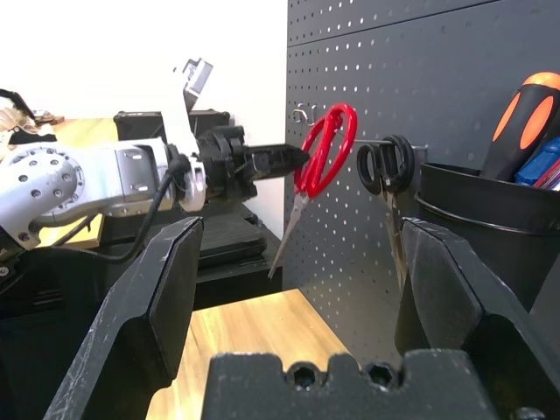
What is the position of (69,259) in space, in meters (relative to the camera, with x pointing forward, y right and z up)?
(0.557, -0.338, -0.085)

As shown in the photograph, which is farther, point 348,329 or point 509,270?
point 348,329

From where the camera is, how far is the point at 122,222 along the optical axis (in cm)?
115.8

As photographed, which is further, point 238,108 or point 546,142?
point 238,108

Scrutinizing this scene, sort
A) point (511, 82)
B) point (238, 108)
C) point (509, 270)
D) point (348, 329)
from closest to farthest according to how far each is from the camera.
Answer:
point (509, 270) → point (511, 82) → point (348, 329) → point (238, 108)

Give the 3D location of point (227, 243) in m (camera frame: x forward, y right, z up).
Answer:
(0.927, -0.133, -0.097)

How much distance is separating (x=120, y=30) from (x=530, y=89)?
1384 millimetres

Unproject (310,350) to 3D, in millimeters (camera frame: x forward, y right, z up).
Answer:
(491, 46, -203)

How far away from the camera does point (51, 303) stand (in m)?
0.719

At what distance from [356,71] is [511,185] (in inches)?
11.39

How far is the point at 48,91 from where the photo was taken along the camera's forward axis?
132.8cm

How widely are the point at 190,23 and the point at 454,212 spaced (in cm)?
126.6

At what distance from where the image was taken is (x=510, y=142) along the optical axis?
20.5 cm

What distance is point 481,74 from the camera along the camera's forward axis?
261 millimetres

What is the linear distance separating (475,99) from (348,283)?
0.923 feet

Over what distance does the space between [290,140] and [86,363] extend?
556 millimetres

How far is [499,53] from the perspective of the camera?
0.812ft

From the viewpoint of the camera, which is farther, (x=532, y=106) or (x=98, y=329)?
(x=532, y=106)

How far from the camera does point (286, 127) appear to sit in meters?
0.607

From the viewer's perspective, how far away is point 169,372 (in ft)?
0.283

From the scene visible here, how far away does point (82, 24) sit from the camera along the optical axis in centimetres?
123.3

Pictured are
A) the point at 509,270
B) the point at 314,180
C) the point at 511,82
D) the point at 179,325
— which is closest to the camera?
the point at 179,325

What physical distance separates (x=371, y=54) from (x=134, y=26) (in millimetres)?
1157
